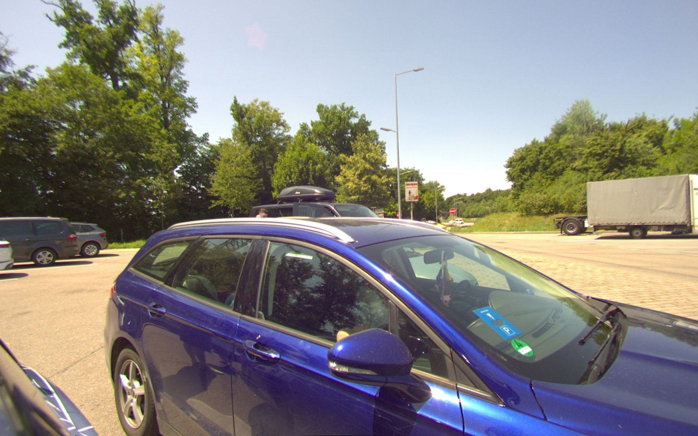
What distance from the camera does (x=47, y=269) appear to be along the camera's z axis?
486 inches

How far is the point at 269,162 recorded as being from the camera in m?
54.1

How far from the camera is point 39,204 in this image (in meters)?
21.6

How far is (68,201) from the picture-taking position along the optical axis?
79.1 ft

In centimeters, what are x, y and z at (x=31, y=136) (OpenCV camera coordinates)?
(-1942, -486, 2255)

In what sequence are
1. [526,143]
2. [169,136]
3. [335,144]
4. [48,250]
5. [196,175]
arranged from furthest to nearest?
1. [335,144]
2. [526,143]
3. [196,175]
4. [169,136]
5. [48,250]

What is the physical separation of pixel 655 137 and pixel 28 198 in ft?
181

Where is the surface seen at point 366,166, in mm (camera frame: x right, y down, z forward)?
(1494, -3161, 23630)

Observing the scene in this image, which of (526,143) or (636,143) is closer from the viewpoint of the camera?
(636,143)

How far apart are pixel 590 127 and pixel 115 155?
157 ft

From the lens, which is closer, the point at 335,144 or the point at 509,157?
the point at 509,157

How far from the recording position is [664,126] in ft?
130

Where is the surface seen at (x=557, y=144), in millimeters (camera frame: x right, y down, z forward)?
(28360, -9289, 48018)

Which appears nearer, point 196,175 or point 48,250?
point 48,250

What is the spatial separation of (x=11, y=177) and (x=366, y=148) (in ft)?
70.6

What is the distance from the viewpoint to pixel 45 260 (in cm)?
1269

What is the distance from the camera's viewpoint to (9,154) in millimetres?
20815

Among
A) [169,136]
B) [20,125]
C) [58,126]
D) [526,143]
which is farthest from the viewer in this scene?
[526,143]

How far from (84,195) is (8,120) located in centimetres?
559

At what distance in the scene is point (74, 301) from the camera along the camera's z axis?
7023mm

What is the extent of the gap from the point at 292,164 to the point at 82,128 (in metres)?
17.0

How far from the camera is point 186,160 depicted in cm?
4049

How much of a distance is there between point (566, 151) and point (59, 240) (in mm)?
52393
